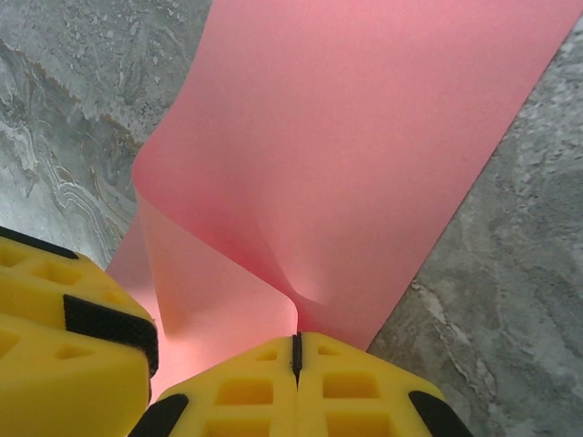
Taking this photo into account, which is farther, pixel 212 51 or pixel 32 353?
pixel 212 51

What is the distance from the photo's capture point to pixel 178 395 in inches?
2.49

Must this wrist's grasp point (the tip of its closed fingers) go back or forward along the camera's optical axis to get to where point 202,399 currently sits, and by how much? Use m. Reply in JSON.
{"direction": "back", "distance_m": 0.031}

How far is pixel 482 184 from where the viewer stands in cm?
7.6

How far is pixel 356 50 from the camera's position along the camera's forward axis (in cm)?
8.8

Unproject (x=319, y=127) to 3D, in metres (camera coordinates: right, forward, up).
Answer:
(0.007, 0.095, 0.024)

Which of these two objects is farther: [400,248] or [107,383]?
[400,248]

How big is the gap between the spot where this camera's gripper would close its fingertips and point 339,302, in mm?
17

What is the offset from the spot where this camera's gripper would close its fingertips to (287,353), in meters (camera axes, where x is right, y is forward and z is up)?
(-0.002, -0.015, 0.006)

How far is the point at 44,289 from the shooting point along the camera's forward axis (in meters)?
0.079

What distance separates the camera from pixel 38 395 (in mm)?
55

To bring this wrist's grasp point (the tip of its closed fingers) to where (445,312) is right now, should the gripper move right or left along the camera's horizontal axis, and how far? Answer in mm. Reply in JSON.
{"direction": "right", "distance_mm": 34}

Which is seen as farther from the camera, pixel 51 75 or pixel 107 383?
pixel 51 75

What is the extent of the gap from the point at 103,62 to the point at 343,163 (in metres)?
0.117

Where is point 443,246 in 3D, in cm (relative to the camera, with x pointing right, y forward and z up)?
(3.4, 8.1, -0.6)

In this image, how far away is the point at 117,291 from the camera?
93 mm

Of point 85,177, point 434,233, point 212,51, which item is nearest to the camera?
point 434,233

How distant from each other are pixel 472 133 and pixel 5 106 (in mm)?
237

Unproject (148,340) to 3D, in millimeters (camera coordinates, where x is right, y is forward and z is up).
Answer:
(-35, 85, -29)

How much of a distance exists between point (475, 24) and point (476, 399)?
0.082m

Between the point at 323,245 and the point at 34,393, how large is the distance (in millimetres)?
67

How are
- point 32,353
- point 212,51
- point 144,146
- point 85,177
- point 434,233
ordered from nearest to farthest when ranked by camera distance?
point 32,353 < point 434,233 < point 212,51 < point 144,146 < point 85,177

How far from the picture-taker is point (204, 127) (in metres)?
0.117

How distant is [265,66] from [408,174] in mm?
52

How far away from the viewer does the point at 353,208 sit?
0.301 feet

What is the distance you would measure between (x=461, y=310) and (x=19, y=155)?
0.739 feet

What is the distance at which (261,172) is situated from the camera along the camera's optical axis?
106mm
